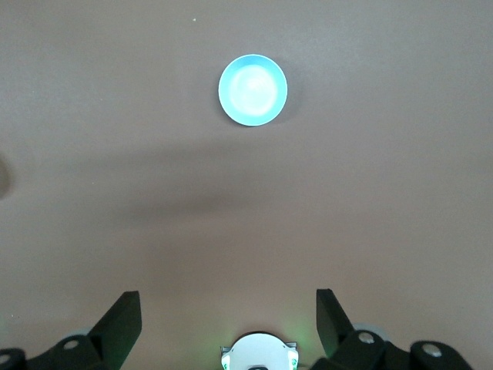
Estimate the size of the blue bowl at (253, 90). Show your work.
Physical span ≈ 12.3 cm
Opposite edges: (253, 54), (253, 126)
Apparent span = 126 - 54 = 72 px
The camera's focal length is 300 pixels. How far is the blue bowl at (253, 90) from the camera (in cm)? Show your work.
Distance from the camera = focal length · physical span / apparent span = 300 · 12.3 / 72 = 51.2 cm
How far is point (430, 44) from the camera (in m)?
0.525
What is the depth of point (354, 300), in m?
0.679
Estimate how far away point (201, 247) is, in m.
0.648
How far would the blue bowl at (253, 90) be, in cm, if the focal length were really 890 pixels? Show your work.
Distance from the camera = focal length · physical span / apparent span = 890 · 12.3 / 72 = 152.0 cm
